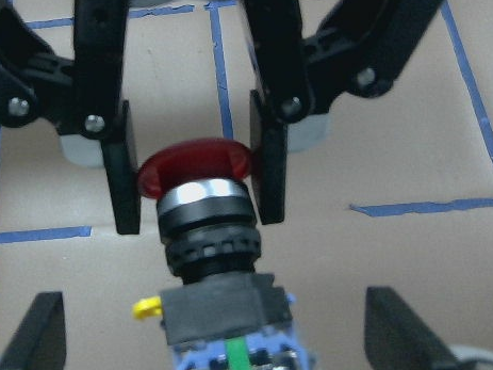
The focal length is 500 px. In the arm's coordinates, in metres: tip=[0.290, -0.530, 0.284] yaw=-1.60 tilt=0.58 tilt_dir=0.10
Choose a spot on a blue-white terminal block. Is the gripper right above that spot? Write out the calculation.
Blue-white terminal block: pixel (231, 352)
Going straight down, the gripper lands at: (211, 301)
Offset right in the picture ≈ 0.005 m
Offset up in the picture ≈ -0.017 m
Picture right, in the arm's axes = (cos(yaw), sin(yaw)) = (cos(-1.60), sin(-1.60)) = (-0.029, -1.000)
Picture up, in the arm's axes = (-sin(yaw), cos(yaw)) = (1.000, -0.029)
Move = offset right × picture right + offset up × picture up = 0.005 × (-0.029, -1.000) + (-0.017) × (1.000, -0.029) = (-0.017, -0.005) m
Target = tip + move = (0.290, -0.530) + (-0.017, -0.005) = (0.273, -0.535) m
Length of the move = √((-0.017)² + (-0.005)²) = 0.018 m
Lined up (within 0.02 m)? 0.018 < 0.02, so yes
